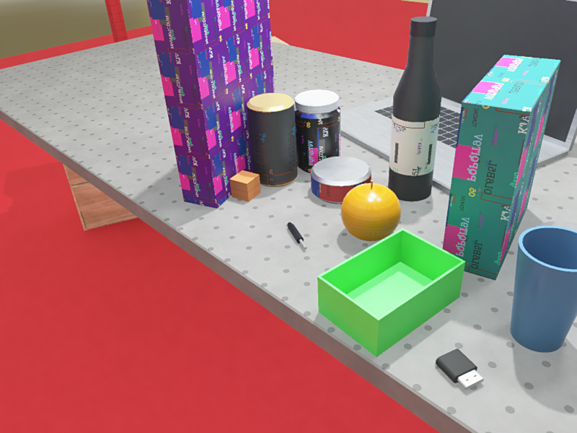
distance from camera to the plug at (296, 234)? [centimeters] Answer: 63.5 cm.
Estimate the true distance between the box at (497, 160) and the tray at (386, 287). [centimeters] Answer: 17.1 cm.
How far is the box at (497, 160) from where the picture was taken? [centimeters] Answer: 49.2 cm.
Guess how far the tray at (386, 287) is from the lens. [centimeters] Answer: 55.3 cm.
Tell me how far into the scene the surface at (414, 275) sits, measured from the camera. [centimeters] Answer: 56.8 cm.
